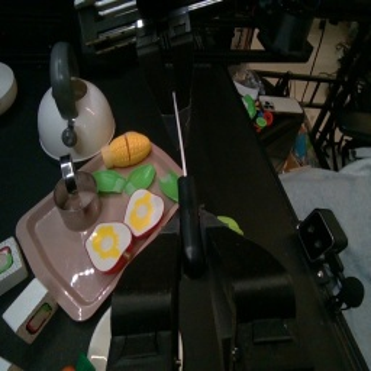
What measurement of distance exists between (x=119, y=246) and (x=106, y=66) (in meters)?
0.333

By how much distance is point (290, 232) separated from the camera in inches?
13.14

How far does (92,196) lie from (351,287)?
12.87 inches

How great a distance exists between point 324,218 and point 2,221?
420 mm

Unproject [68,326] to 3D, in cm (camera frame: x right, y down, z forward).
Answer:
(-12.7, 11.4, 24.3)

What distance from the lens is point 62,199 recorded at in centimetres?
27.8

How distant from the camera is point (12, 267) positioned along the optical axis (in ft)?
0.817

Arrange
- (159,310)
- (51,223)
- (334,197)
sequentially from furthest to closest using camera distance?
1. (334,197)
2. (51,223)
3. (159,310)

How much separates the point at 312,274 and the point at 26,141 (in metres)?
0.458

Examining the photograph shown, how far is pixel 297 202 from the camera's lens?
549 millimetres

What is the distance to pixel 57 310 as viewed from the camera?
249 mm

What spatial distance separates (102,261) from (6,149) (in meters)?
0.236

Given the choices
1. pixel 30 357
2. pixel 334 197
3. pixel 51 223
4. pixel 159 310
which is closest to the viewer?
pixel 159 310

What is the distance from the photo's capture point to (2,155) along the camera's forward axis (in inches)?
13.66

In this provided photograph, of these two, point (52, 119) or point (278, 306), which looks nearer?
point (278, 306)

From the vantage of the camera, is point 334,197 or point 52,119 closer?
point 52,119

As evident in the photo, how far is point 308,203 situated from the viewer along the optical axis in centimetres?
54.5

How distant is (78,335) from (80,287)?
0.127 feet

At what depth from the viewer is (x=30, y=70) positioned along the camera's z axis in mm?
462

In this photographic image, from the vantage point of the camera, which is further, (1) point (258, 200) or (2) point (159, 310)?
(1) point (258, 200)

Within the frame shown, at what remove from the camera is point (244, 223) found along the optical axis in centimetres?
33.3

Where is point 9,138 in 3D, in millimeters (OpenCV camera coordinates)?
(-288, -59, 366)

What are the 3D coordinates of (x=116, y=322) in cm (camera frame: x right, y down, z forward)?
(-2.1, 3.1, 6.9)
